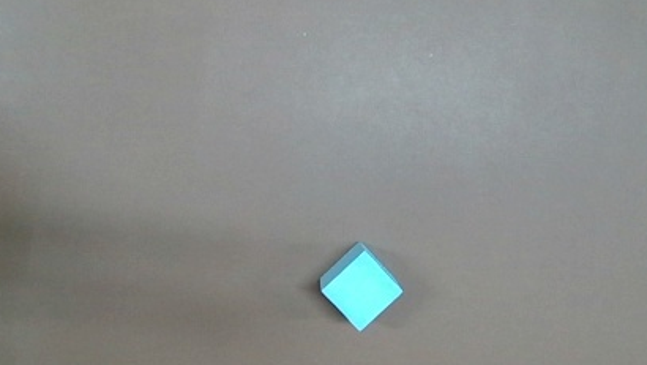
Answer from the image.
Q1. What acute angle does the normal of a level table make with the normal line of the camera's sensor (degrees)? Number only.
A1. 5

